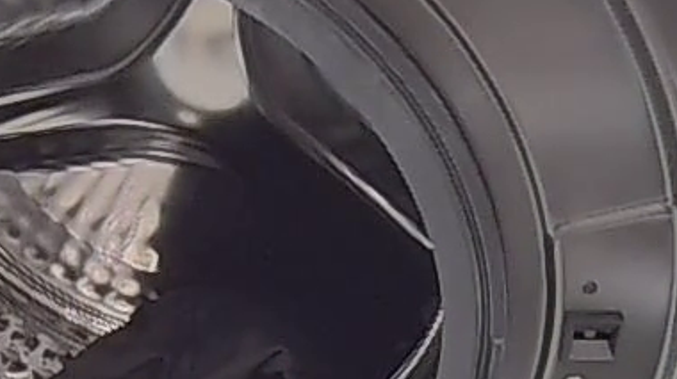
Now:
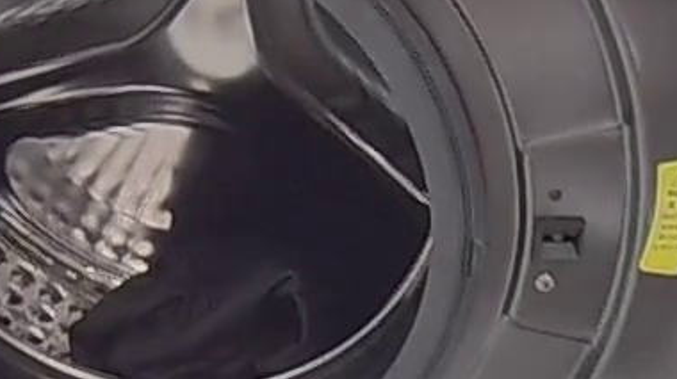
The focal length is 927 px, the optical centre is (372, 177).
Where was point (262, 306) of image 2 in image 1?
out of view
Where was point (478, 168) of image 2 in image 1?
[500, 253]
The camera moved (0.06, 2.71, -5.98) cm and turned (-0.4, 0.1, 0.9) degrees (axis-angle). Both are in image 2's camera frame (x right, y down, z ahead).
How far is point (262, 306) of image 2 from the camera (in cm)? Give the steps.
In image 1: out of view, so can't triangulate
Depth by eye ≈ 50.5 cm
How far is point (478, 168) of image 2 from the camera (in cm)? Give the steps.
In image 1: (500, 253)
Lens distortion: small
Without the rotation = (500, 253) rotated by (0.4, -0.1, -0.9) degrees = (499, 244)
Disparity in y = 244 - 168 = 76 px
Pixels from centre = 244 - 177 = 67 px
Depth = (focal length · move down - pixels from centre · move ahead) / disparity = (927 · 2.71 - 67 · (-5.98)) / 76 = (2512.17 - (-400.66)) / 76 = 2912.83 / 76 = 38.3 cm
